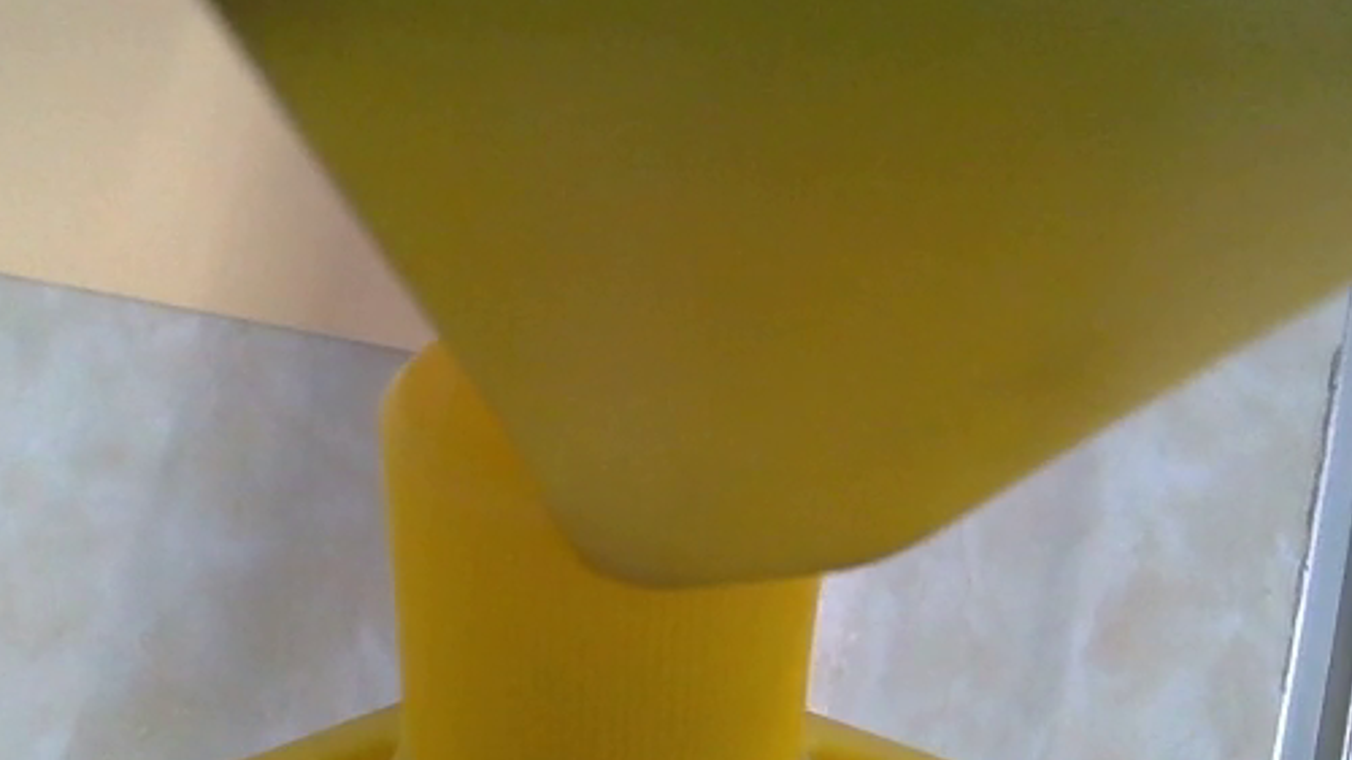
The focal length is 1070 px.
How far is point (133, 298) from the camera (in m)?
0.19
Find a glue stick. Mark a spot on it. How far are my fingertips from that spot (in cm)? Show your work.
Where the fingertips would meet: pixel (602, 759), depth ~ 9.4 cm
Glue stick: pixel (598, 718), depth ~ 5.5 cm
Forward = object depth - fingertip depth = 5.5 - 9.4 = -3.9 cm
Right of the fingertips ~ -0.1 cm
Down from the fingertips ~ -1.6 cm
Total distance = sqrt(forward**2 + right**2 + down**2) = sqrt((-3.9)**2 + (-0.1)**2 + (-1.6)**2) = 4.2 cm
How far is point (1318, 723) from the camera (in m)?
0.23
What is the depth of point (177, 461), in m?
0.19
